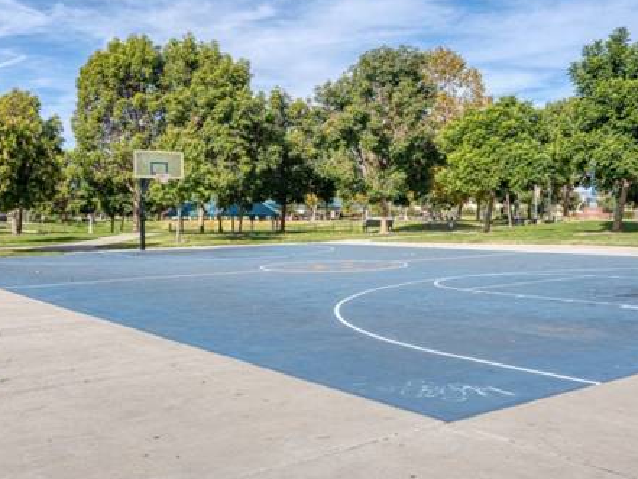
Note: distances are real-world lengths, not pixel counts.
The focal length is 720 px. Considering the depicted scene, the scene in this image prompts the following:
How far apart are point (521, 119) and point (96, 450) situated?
53.1 m

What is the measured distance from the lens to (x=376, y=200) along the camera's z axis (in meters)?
58.6

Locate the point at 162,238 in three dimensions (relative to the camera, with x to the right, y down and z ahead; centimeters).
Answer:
(-1114, -13, 5389)

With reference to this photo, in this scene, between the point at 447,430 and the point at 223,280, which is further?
the point at 223,280

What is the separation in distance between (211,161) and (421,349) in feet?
144

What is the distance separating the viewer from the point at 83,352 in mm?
10672

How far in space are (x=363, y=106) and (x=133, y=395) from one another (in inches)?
2020

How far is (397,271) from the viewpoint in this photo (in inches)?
924

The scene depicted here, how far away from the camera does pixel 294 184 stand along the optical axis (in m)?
61.5

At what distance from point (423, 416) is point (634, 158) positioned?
3932 cm

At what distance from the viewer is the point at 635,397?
729 cm

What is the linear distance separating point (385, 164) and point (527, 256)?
99.6 feet

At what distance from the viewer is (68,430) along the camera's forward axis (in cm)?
689

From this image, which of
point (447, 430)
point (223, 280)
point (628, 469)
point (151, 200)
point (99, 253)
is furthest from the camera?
point (151, 200)

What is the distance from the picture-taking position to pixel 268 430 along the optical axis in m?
6.59

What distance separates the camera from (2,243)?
4705 centimetres

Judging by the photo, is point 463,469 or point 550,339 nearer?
point 463,469

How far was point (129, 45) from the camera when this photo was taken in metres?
60.6

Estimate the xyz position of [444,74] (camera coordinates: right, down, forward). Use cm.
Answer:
(1207, -1582, 6832)

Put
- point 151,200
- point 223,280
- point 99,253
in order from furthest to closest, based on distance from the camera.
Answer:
point 151,200, point 99,253, point 223,280

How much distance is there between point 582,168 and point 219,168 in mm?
24590

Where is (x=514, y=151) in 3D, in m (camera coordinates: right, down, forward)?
(14.63, -6.63, 53.00)

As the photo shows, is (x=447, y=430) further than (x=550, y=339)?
No
